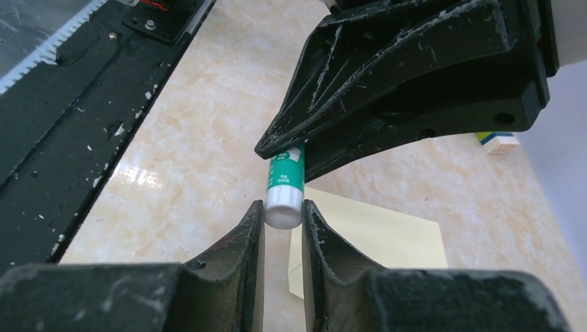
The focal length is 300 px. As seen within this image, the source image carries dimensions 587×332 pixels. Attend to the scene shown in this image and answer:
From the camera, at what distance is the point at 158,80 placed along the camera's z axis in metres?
0.38

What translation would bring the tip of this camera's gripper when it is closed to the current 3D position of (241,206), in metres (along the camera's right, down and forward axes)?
(-0.053, 0.022, 0.179)

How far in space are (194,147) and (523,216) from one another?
55.7 centimetres

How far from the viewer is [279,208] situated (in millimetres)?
136

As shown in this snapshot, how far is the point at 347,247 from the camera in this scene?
92mm

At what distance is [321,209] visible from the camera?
1.198 feet

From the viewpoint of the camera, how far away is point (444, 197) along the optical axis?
46.5 cm

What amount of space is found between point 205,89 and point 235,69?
2.65 inches

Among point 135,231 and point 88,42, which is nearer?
point 135,231

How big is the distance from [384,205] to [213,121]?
252 mm

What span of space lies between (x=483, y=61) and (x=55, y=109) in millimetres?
367

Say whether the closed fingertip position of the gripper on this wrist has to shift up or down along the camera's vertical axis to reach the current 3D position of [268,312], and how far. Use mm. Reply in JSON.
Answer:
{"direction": "down", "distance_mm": 18}

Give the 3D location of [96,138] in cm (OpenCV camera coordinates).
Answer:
(-20.3, -3.0, 30.5)

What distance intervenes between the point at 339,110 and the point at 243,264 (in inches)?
3.42

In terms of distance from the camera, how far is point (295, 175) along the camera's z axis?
148 millimetres

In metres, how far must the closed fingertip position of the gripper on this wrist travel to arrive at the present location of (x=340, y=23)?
0.10

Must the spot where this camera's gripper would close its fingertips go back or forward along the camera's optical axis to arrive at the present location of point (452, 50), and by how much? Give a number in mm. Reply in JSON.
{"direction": "back", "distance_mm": 41}

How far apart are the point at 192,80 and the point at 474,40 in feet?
1.20

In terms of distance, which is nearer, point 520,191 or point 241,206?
point 241,206

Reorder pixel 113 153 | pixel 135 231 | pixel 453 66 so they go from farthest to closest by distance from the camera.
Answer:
pixel 113 153, pixel 135 231, pixel 453 66

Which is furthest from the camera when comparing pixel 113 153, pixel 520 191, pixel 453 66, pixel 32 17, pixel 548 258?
pixel 520 191

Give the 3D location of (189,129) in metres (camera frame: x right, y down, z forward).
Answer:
(-0.124, -0.046, 0.356)

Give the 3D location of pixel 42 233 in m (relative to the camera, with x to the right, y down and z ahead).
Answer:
(-0.208, 0.054, 0.245)

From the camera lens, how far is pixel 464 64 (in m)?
0.13

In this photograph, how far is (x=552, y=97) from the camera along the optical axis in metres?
0.66

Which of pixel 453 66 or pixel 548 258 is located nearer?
pixel 453 66

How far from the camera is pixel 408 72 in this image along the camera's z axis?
12.1 cm
